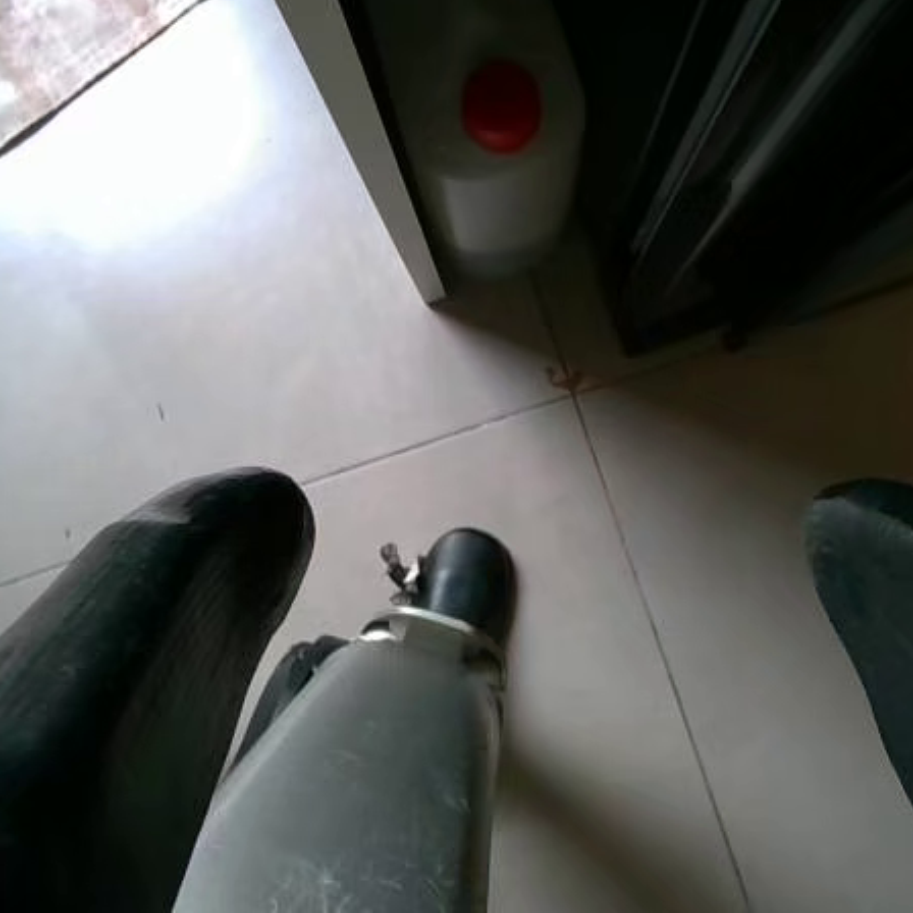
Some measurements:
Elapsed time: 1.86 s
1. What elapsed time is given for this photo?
The elapsed time given is 1.86 s.
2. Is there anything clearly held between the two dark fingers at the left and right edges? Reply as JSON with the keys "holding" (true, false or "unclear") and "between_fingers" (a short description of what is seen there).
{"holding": "unclear", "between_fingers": "a long grey piece with a metallic rim and a rounded black end"}
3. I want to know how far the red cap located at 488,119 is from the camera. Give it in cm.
Depth: 43.5cm.
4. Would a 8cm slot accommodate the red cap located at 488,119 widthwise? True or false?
True.
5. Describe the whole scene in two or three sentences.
The camera looks down at a light tiled floor, with dark rounded gripper fingers at the left and right and a long grey piece with a rounded black end between them. Near the top, a whitish container with a red top stands in a shadowy space beside a pale panel edge. Bright light reflects off the floor at the upper left, while the upper right is very dark.
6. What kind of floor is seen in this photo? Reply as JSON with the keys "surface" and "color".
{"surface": "tiled floor", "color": "light grey-beige"}
